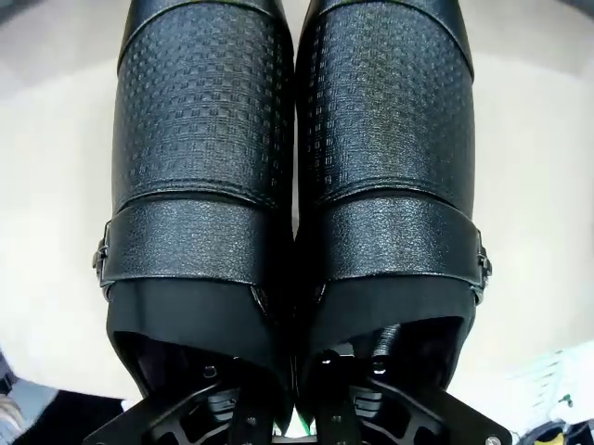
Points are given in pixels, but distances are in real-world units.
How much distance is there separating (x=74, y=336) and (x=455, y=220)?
0.331m

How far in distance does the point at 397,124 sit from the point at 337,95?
2.2cm

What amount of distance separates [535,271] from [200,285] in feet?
1.066

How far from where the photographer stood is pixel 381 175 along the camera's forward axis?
10.1 cm

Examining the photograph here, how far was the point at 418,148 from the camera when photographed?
102 mm

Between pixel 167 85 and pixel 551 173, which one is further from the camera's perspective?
pixel 551 173

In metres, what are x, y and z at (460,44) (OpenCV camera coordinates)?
(0.065, -0.073, 0.109)

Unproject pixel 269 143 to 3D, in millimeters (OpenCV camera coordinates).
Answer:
(-9, -28, 109)

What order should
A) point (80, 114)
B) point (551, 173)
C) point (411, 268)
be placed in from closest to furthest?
point (411, 268) → point (80, 114) → point (551, 173)

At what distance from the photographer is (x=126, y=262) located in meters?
0.093

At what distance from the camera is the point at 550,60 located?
0.217m

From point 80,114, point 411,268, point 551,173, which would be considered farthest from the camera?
point 551,173

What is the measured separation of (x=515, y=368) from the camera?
310mm

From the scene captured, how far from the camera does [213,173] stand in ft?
0.321

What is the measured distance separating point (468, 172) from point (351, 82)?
0.176ft

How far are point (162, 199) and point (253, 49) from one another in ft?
0.195

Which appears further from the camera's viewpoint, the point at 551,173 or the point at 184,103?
the point at 551,173

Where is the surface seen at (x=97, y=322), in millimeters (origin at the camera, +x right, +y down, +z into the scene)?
(-180, 86, 262)

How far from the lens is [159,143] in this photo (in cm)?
9.8

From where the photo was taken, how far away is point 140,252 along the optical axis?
0.302 ft

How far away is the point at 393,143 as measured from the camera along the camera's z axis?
0.101 meters

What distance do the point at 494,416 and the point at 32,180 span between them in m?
0.809
